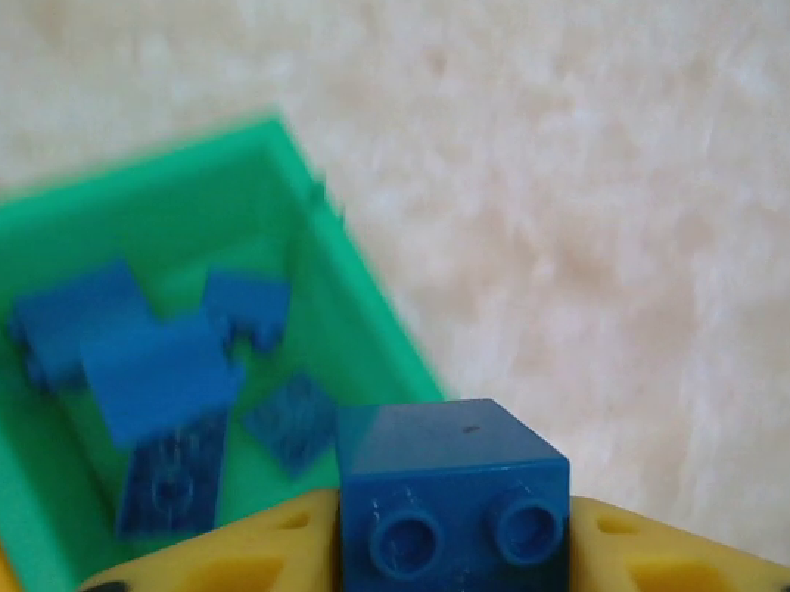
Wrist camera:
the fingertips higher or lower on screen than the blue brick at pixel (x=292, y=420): lower
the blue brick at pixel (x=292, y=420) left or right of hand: left
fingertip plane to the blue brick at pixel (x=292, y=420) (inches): 4.5
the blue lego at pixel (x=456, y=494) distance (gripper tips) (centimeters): 2.0
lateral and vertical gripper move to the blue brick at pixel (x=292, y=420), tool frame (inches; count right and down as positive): (-2.4, 2.5)
